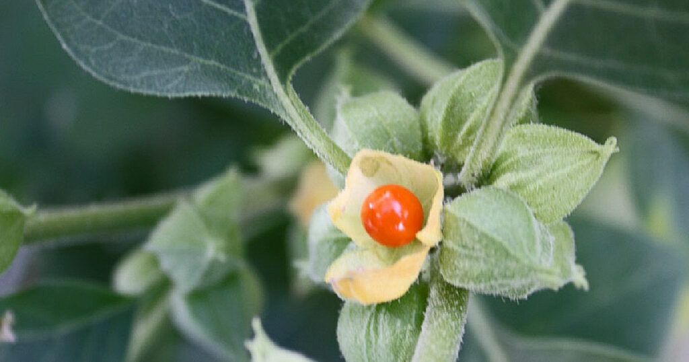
**How much distance separates the camera from the yellow papery calyx (inches)?**
5.0 in

**Compute the depth of the round fruit in camera coordinates. Measure in inches.**
4.8 in

**What is the depth value of the point at column 549, row 1 (inches)?**
6.3 in

**Is the point at column 357, row 184 at less than 9.1 in from the camera?**
yes

**Which has the larger distance to the camera, the point at column 401, row 220 or the point at column 517, row 60?**
the point at column 517, row 60

**Can you measure the point at column 517, row 60 to the yellow papery calyx at pixel column 369, row 254 (inches)?**
1.7 in

**Kindly provide the distance between the round fruit at pixel column 392, row 215 and the point at column 549, row 1. Measure in inches.**
2.1 in

